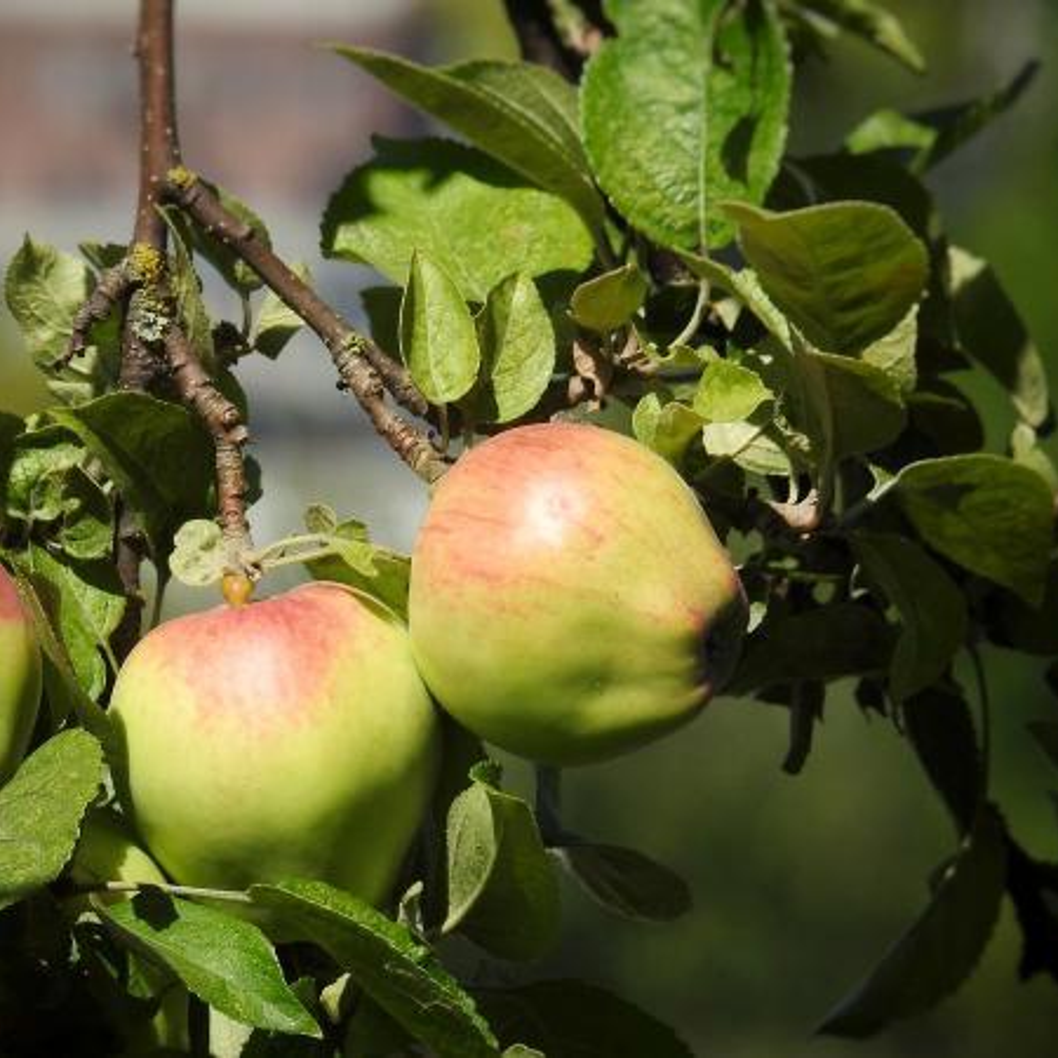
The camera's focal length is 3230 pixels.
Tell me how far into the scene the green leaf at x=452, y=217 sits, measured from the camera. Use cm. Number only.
76.2
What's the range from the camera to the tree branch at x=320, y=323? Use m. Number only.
0.698
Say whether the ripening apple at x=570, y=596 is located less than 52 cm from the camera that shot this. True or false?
False
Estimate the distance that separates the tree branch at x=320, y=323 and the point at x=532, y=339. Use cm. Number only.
4.6
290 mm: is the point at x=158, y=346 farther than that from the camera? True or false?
True
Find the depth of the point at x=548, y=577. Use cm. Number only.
64.8
